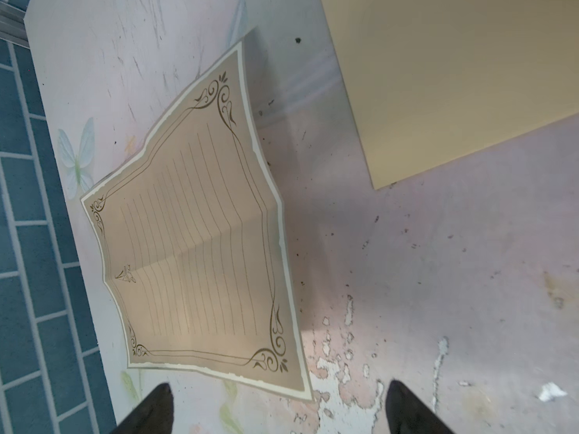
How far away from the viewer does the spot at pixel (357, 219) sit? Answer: Its depth is about 13.9 centimetres.
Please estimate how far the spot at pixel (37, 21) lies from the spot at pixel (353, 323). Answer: I get 49.6 centimetres.
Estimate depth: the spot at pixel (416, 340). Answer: Maybe 12.6 centimetres.
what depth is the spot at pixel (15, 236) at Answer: Approximately 33.3 centimetres.
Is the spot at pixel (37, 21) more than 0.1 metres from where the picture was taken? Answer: Yes
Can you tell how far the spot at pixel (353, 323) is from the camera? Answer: Estimated at 14.3 centimetres.
